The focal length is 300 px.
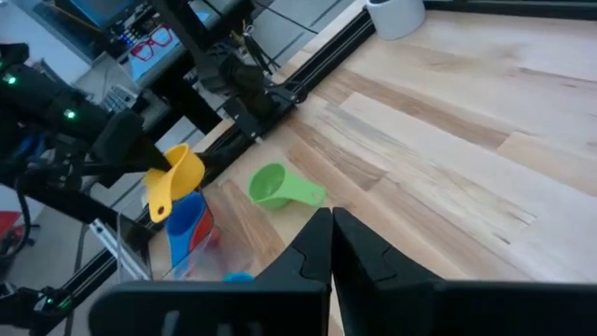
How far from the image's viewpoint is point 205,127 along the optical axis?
1.01m

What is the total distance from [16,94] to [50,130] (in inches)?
1.81

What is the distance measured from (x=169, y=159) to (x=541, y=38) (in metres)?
0.55

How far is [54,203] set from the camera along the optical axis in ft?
1.64

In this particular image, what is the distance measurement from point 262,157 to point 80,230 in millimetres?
3340

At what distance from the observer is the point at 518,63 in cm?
40.5

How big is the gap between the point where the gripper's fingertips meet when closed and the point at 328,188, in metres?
0.34

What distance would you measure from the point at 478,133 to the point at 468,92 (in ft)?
0.26

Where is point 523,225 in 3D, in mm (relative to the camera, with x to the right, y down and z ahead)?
(215, 54, 289)

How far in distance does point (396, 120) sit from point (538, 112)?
17.2 cm

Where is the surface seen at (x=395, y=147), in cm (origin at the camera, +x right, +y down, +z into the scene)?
(13.2, -3.3, 43.0)

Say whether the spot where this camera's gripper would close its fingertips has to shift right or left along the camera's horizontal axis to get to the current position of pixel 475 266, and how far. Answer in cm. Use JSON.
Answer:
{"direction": "right", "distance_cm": 15.7}

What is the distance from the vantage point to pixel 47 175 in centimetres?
48.0

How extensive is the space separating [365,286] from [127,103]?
3.775ft

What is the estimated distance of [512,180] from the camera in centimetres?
31.9

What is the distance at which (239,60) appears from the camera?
0.55 metres

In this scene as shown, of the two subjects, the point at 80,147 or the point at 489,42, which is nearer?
the point at 80,147

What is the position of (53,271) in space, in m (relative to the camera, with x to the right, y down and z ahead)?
(-2.344, 0.950, 2.788)

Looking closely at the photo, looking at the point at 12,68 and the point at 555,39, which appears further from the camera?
the point at 555,39

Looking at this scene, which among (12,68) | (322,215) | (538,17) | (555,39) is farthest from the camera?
(538,17)

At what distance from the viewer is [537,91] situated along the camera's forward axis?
365mm

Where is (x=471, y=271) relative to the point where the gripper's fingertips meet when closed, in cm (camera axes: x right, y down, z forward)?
(15.3, 8.0, 18.0)

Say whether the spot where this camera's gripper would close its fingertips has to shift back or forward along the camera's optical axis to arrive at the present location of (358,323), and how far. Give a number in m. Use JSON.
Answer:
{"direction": "back", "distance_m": 0.039}

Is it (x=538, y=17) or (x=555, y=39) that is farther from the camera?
(x=538, y=17)

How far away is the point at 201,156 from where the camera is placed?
0.60 m

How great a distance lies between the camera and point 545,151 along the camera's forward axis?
319mm

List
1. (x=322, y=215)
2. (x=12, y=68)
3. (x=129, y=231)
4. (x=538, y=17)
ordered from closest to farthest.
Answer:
(x=322, y=215) → (x=12, y=68) → (x=538, y=17) → (x=129, y=231)
